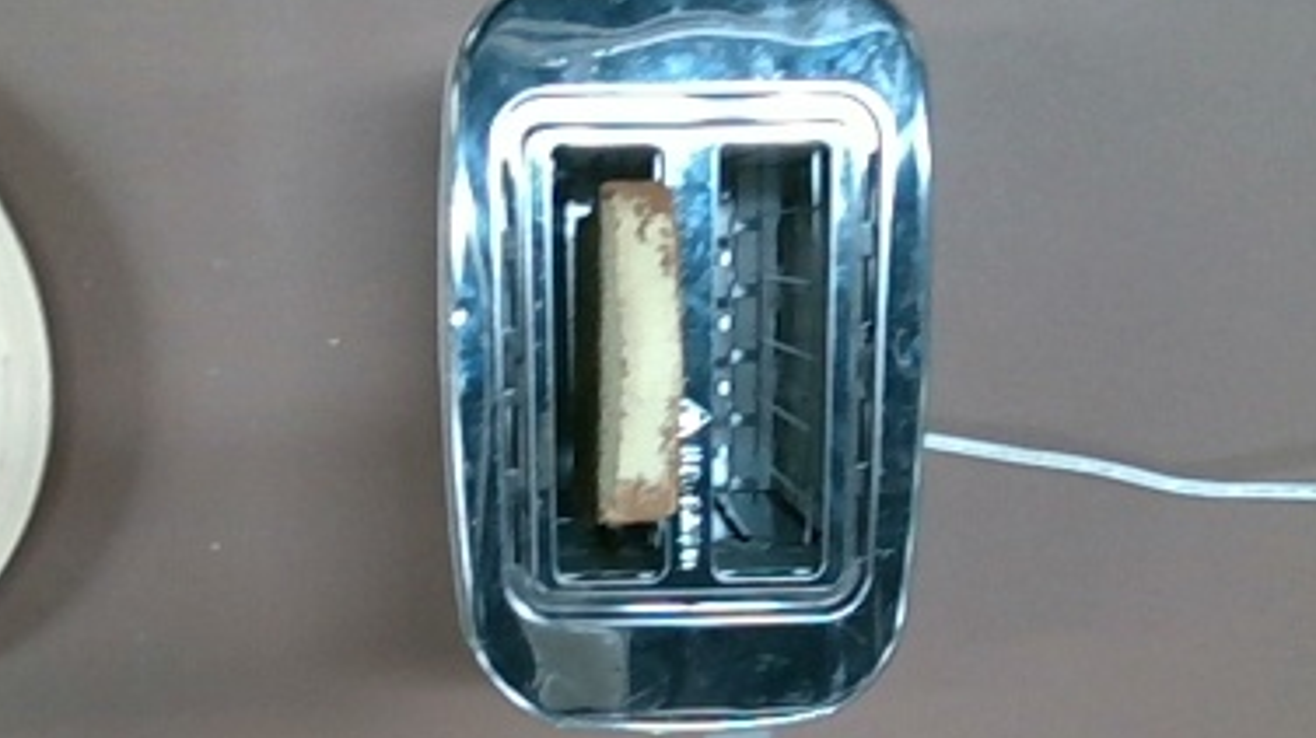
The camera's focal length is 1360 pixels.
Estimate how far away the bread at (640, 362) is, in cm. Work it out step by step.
Real size: about 10.0 cm
Edges: (640, 183), (640, 522)
Size in the image = 522 - 183 = 339 px
Depth = focal length * real size / size in the image = 1360 * 10.0 / 339 = 40.1 cm
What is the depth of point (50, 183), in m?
0.590
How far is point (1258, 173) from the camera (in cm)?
60.0
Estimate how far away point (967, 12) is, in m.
0.583
